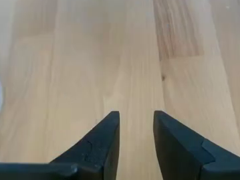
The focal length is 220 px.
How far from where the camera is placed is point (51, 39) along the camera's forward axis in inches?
7.85

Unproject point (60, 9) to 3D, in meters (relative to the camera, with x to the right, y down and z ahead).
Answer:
(-0.059, -0.080, 0.209)

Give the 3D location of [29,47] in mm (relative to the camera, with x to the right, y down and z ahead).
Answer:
(-85, -40, 201)

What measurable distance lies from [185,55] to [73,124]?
0.340 feet

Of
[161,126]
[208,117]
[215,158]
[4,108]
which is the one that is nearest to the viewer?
[215,158]

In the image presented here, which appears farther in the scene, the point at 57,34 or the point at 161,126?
the point at 57,34

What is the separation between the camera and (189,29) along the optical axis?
7.04 inches

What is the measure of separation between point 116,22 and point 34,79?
88mm

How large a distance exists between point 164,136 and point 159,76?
90 millimetres

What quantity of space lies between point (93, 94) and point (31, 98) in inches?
2.15

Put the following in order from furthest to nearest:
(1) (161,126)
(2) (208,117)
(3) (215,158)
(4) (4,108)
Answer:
1. (4) (4,108)
2. (2) (208,117)
3. (1) (161,126)
4. (3) (215,158)

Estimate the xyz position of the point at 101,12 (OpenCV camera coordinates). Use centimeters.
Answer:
(-1.8, -7.3, 19.9)

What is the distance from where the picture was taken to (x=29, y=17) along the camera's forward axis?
0.698 ft

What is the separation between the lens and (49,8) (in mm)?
212

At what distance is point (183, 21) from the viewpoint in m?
0.182

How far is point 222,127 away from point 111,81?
3.47 inches

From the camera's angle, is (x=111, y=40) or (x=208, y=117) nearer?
(x=208, y=117)

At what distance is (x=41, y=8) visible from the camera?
0.701ft

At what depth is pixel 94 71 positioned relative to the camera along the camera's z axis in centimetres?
18.2

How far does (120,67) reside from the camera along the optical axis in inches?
7.05

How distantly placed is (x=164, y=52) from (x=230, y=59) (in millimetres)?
50

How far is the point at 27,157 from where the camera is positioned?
0.169 metres

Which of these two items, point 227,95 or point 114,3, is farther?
point 114,3
